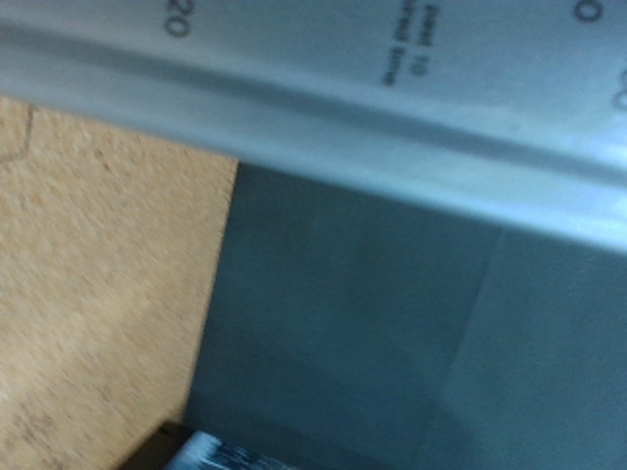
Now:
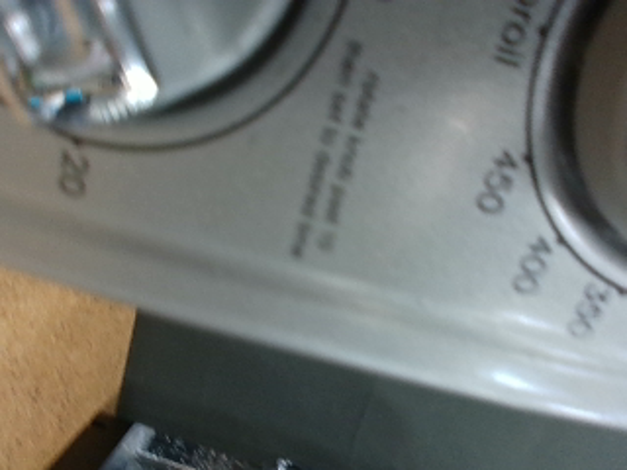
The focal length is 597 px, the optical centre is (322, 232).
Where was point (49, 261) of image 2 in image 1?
[154, 102]
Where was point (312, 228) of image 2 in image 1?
[406, 52]
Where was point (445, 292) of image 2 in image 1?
[543, 115]
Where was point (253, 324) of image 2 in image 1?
[347, 160]
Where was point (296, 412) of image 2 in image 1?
[359, 422]
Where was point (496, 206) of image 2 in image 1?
[595, 14]
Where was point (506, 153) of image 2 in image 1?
out of view
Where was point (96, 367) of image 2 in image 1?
[163, 373]
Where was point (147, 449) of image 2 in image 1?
[210, 457]
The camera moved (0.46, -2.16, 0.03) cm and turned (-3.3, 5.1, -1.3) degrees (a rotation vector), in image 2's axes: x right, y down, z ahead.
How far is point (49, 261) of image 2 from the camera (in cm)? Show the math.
Match in image 1: (154, 102)
Lens distortion: small
Corrected for the turn = (154, 102) rotated by (3.3, -5.1, 1.3) degrees = (96, 56)
Shift in y = 56 - 261 = -205 px
Pixels from centre = 56 - 232 = -176 px
Depth = (focal length × move down - pixels from centre × move ahead) / shift = (597 × (-2.16) - (-176) × 0.03) / (-205) = (-1289.52 - (-5.28)) / (-205) = -1284.24 / (-205) = 6.3 cm
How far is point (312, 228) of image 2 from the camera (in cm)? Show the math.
Match in image 1: (406, 52)
Lens distortion: small
Corrected for the turn = (406, 52) rotated by (3.3, -5.1, 1.3) degrees = (358, 17)
Shift in y = 17 - 228 = -211 px
Pixels from centre = 17 - 232 = -215 px
Depth = (focal length × move down - pixels from centre × move ahead) / shift = (597 × (-2.16) - (-215) × 0.03) / (-211) = (-1289.52 - (-6.45)) / (-211) = -1283.07 / (-211) = 6.1 cm
